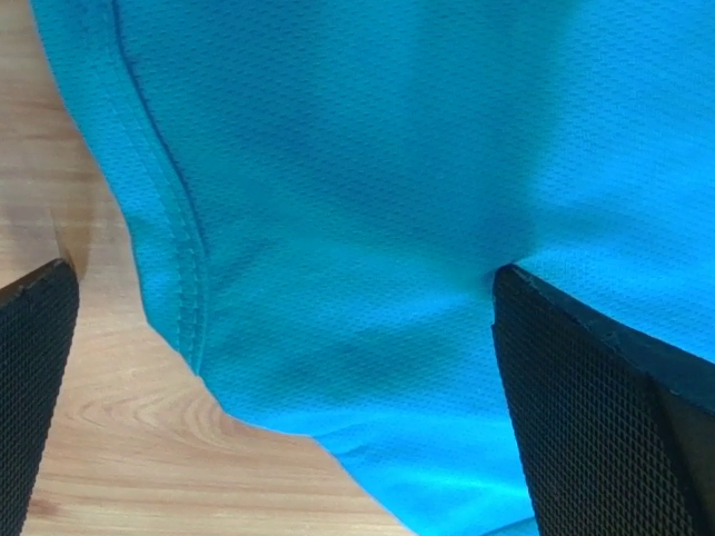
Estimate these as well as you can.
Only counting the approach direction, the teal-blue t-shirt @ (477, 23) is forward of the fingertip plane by 13 millimeters.
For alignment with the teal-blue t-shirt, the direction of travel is right.
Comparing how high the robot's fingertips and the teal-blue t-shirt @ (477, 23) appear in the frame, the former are lower.
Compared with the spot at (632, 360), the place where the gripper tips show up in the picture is higher.
